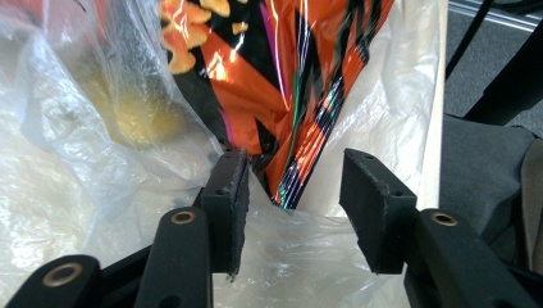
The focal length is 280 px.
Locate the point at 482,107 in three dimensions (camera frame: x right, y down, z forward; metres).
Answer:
(0.305, -0.068, 0.399)

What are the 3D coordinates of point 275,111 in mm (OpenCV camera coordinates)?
(2, -17, 113)

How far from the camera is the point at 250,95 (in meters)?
0.108

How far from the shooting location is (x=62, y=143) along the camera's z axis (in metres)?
0.144

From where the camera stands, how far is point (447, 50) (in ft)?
3.245

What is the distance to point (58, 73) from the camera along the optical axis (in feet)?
0.500

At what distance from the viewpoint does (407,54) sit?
172mm

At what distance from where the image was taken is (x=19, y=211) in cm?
13.4

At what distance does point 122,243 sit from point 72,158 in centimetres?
5.2

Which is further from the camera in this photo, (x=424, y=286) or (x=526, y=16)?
(x=526, y=16)

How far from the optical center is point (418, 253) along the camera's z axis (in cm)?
6.9

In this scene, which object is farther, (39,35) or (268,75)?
(39,35)

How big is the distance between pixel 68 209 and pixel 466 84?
3.843 ft

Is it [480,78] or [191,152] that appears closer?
[191,152]

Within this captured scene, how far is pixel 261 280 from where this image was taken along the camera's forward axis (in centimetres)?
12.6

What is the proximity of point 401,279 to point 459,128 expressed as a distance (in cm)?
17.8

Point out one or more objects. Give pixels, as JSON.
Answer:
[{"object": "chip bag", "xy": [288, 77]}]

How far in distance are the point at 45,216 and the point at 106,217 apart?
30 millimetres
